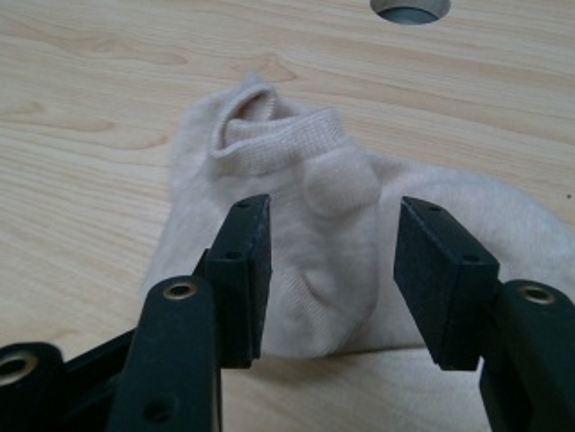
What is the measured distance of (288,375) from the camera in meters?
0.131

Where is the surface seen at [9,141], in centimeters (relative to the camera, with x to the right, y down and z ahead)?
(-14.3, -3.9, 20.6)

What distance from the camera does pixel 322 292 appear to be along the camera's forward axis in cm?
13.0

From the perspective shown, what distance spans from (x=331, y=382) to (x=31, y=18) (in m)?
0.300

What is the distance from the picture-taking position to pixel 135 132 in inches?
7.94

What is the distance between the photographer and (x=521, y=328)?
59 millimetres

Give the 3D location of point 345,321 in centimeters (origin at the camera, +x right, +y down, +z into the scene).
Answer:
(1.9, 3.5, 12.8)

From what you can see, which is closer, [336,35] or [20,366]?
[20,366]

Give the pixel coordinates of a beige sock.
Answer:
(345, 236)

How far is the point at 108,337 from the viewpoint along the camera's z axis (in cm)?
14.5

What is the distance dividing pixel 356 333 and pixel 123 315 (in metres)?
0.087

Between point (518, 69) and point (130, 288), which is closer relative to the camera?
point (130, 288)

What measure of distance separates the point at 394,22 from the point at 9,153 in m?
0.224

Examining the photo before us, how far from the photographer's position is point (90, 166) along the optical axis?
0.629 feet

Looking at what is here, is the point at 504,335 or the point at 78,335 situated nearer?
the point at 504,335

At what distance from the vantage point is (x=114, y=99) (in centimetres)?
21.6

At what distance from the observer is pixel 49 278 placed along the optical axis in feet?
0.527

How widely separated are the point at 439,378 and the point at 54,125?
217mm
